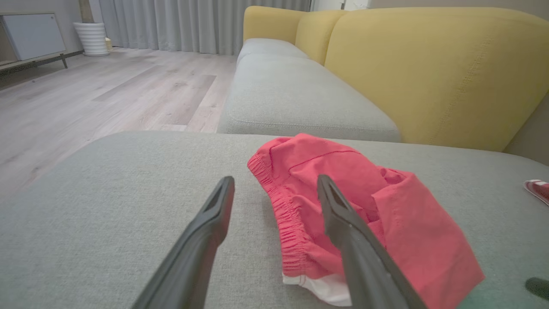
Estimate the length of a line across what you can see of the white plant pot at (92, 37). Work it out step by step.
Actual span ≈ 28.6 cm
Edge pixels: (80, 40), (105, 36)
Apparent span = √((105 − 80)² + (40 − 36)²) = 25 px
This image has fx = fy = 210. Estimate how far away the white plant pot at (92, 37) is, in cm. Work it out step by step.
Depth = focal length × actual span ÷ apparent span = 210 × 28.6 ÷ 25 = 240.2 cm
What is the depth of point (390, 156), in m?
0.392
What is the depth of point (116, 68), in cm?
211.9
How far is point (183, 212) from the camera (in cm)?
24.2
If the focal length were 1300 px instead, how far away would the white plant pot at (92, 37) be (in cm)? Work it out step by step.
Depth = focal length × actual span ÷ apparent span = 1300 × 28.6 ÷ 25 = 1487.2 cm
